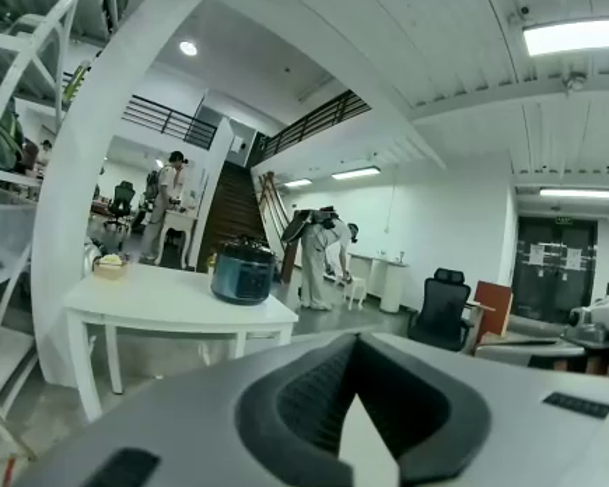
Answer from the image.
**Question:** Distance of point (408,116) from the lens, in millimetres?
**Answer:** Looks like 1954 millimetres.

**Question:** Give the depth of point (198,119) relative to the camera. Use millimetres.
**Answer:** Depth: 5941 millimetres.

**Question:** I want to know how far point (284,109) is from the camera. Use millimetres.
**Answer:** About 6627 millimetres.

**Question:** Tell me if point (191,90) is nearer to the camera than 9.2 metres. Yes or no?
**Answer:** Yes

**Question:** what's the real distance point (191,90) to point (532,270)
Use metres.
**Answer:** Best guess: 10.620 metres.

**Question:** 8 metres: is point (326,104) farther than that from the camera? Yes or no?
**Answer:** No

